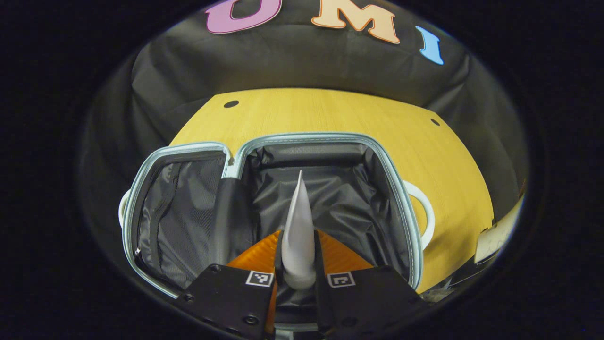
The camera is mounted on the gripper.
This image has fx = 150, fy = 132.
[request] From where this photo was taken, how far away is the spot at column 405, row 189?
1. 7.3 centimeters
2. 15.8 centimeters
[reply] 2
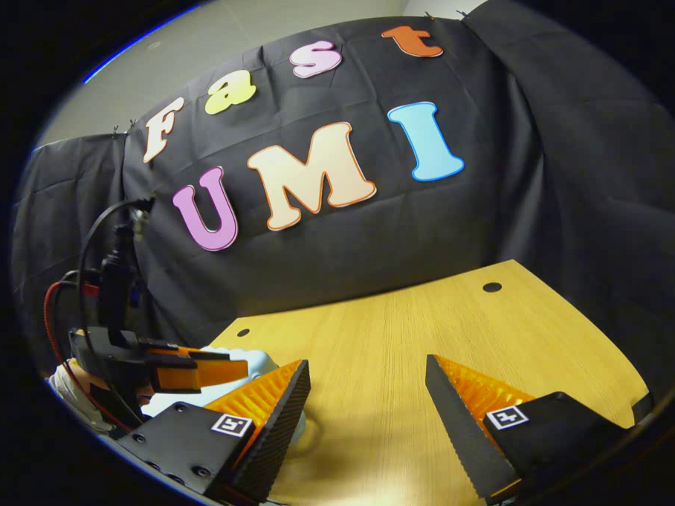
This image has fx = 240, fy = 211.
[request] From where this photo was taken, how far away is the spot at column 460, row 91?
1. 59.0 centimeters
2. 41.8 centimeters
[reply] 1
